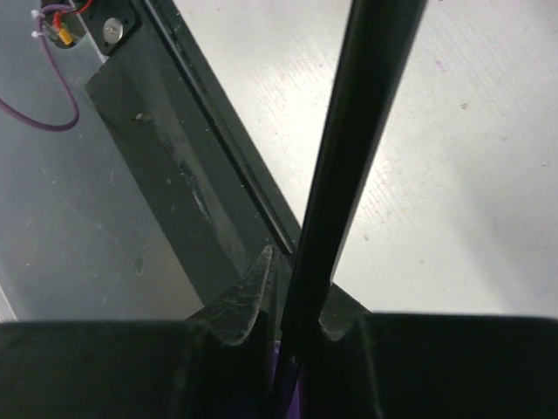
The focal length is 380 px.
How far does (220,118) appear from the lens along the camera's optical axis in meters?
0.426

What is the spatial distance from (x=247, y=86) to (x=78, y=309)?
1.373 ft

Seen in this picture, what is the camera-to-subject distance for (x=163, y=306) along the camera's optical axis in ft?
1.640

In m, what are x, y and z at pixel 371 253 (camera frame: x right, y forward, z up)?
(0.093, 0.377, -0.044)

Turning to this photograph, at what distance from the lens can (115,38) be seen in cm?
46.1

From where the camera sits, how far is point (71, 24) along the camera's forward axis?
49.1cm

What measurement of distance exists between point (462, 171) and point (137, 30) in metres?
0.397

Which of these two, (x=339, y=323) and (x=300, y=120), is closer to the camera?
(x=339, y=323)

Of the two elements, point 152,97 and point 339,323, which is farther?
point 152,97

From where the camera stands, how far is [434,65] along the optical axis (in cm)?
32.8

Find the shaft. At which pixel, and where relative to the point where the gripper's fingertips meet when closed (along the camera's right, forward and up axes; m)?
(358,131), offset (0.009, -0.095, 0.029)

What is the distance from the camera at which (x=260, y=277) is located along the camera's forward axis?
10.7 cm

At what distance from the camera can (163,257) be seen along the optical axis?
488 mm

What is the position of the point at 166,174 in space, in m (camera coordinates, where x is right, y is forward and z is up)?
(-0.137, 0.466, 0.043)

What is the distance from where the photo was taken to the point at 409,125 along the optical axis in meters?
0.344

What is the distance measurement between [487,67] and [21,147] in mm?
621

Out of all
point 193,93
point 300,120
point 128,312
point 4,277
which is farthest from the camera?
point 4,277

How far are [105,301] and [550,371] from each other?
59.2 cm
